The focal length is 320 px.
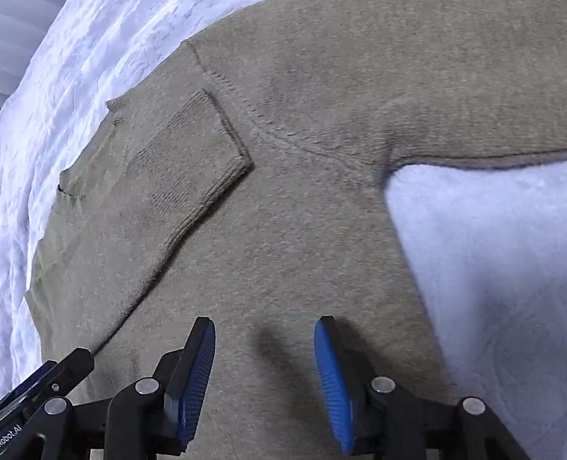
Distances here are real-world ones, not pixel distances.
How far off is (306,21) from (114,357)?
286mm

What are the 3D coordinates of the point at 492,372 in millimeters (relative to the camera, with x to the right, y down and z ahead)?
(81, 53, 92)

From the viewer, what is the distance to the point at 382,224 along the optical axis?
0.438ft

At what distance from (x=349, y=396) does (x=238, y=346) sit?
9.2cm

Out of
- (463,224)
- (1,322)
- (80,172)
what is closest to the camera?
(463,224)

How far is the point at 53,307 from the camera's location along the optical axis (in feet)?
1.01

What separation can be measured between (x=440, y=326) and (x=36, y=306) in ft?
1.55

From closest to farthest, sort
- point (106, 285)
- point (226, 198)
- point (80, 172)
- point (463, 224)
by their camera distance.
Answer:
point (463, 224) < point (226, 198) < point (106, 285) < point (80, 172)

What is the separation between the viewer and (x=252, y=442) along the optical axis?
139 millimetres

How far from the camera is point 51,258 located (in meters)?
0.32

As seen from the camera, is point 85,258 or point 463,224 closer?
point 463,224

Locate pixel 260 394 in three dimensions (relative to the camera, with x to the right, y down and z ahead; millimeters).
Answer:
(-10, 82, 143)

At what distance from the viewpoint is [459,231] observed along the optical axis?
0.362 feet

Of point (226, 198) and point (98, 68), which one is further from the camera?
point (98, 68)

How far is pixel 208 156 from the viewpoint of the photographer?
0.19 metres

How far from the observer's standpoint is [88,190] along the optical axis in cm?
28.9

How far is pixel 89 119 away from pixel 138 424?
1.201 feet

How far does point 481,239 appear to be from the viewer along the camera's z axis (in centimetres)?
10.5

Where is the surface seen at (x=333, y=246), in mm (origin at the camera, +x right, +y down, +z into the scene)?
(23, 8, 143)

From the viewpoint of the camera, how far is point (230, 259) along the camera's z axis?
17.2 centimetres

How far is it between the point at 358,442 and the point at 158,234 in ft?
0.61

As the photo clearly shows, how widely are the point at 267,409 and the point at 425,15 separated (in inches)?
8.65

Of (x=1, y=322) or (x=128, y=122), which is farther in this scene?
(x=1, y=322)
